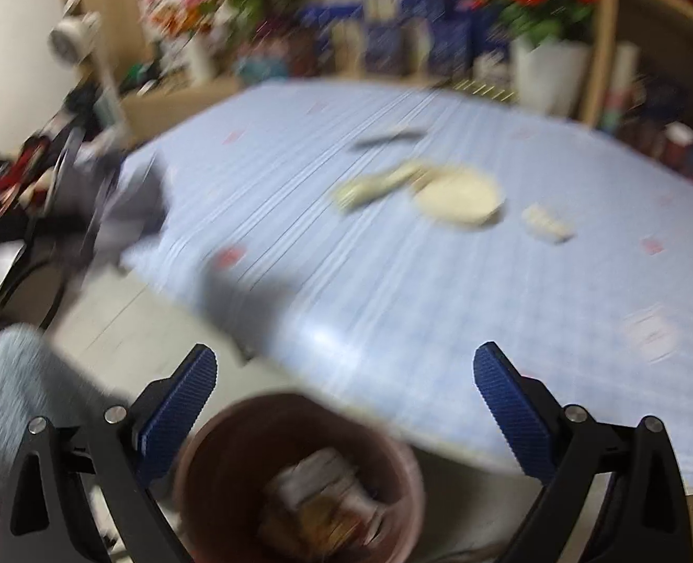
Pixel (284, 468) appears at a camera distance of 42.9 centimeters.
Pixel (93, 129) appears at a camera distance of 119.6 centimeters.
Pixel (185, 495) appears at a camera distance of 26.4 centimeters.
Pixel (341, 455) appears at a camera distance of 44.8 centimeters.
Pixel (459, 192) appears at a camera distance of 31.6 centimeters.
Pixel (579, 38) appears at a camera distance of 34.7 centimeters.
